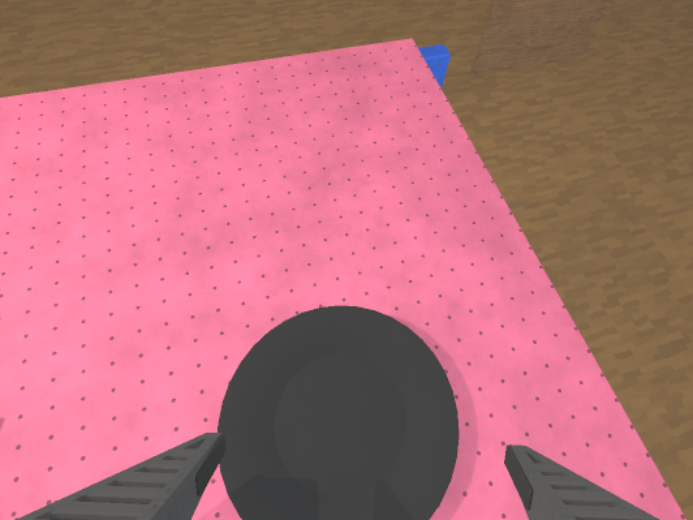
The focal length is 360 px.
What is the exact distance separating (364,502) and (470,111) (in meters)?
1.908

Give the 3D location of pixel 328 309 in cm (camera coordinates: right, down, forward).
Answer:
(-1.7, 5.0, 35.2)

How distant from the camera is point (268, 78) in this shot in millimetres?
530

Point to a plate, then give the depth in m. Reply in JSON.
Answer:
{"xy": [338, 437], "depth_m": 0.312}

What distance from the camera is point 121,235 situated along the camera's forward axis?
41.0 cm

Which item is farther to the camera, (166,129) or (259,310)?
(166,129)

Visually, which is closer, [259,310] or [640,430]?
[259,310]

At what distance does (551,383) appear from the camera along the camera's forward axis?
33.6cm

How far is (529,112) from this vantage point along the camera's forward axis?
71.66 inches

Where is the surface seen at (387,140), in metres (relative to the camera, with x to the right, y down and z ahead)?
(0.056, -0.159, 0.480)

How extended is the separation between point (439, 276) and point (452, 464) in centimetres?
18.3

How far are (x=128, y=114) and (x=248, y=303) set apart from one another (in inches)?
12.65

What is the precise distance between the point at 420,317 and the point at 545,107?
195.5cm

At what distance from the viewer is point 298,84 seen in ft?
1.727

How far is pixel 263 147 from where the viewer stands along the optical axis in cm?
47.1

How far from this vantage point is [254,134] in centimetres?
48.1

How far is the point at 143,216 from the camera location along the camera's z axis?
16.58 inches
